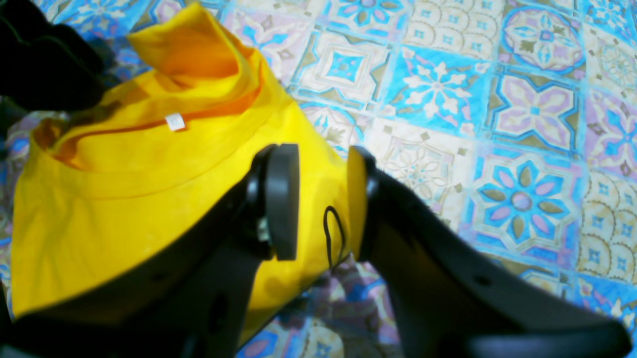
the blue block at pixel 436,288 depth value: Not visible
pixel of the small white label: 174,122
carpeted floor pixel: Not in frame
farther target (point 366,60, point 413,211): Point 366,60
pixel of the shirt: 124,200
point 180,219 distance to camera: 20.8 cm
